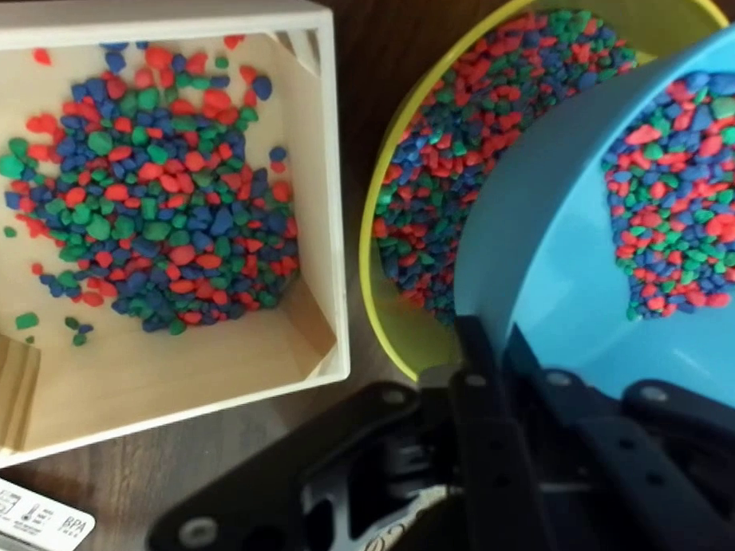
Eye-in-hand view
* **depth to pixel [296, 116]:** 208mm
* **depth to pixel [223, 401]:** 216mm
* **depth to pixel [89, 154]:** 208mm
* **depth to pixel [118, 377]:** 228mm
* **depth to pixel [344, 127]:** 240mm
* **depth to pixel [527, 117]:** 236mm
